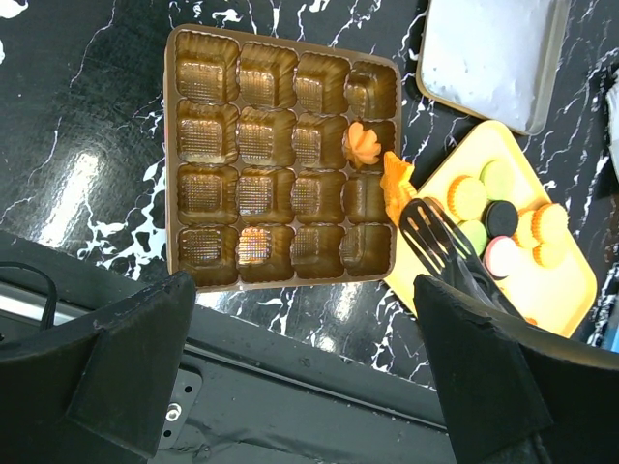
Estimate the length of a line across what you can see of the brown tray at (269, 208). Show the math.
Actual size ~ 17.9 cm
Opposite edges: (282, 40), (282, 285)
Size in pixels = 285 - 40 = 245 px
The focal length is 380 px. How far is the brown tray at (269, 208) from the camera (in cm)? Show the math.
Distance from the camera = focal length * actual size / size in pixels = 380 * 17.9 / 245 = 27.8 cm
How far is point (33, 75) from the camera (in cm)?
26.1
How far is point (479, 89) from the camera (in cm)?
40.7
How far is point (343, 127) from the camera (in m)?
0.300
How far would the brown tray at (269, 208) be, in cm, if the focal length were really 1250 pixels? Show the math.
Distance from the camera = focal length * actual size / size in pixels = 1250 * 17.9 / 245 = 91.3 cm
